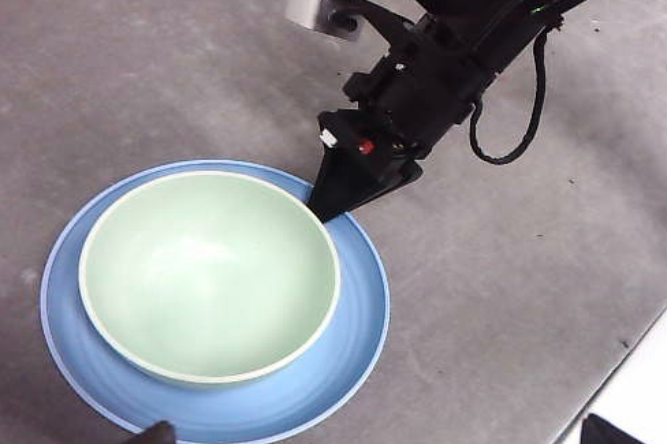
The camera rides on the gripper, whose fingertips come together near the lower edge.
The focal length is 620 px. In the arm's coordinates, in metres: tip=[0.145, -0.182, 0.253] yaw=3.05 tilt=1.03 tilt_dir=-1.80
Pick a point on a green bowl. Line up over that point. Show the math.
Green bowl: at (208, 276)
Going straight down, the gripper lands: below the image
Error right in the image ~ -0.065 m
Error up in the image ~ 0.197 m
Image right, in the arm's axes = (cos(yaw), sin(yaw)) = (cos(3.05), sin(3.05)) = (-0.996, 0.091)
Image up, in the arm's axes = (-sin(yaw), cos(yaw)) = (-0.091, -0.996)
Move = error right * image right + error up * image up = -0.065 * (-0.996, 0.091) + 0.197 * (-0.091, -0.996) = (0.047, -0.202) m
Goal = tip + move = (0.145, -0.182) + (0.047, -0.202) = (0.192, -0.384) m
Distance to move = sqrt(0.047**2 + (-0.202)**2) = 0.207 m
Lined up before moving (within 0.02 m)? 0.207 >= 0.02, so no
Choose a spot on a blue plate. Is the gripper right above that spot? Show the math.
Blue plate: at (360, 316)
Going straight down, the gripper lands: below the image
Error right in the image ~ 0.034 m
Error up in the image ~ 0.179 m
Image right, in the arm's axes = (cos(yaw), sin(yaw)) = (cos(3.05), sin(3.05)) = (-0.996, 0.091)
Image up, in the arm's axes = (-sin(yaw), cos(yaw)) = (-0.091, -0.996)
Move = error right * image right + error up * image up = 0.034 * (-0.996, 0.091) + 0.179 * (-0.091, -0.996) = (-0.050, -0.175) m
Goal = tip + move = (0.145, -0.182) + (-0.050, -0.175) = (0.095, -0.357) m
Distance to move = sqrt((-0.050)**2 + (-0.175)**2) = 0.182 m
Lined up (within 0.02 m)? 0.182 >= 0.02, so no
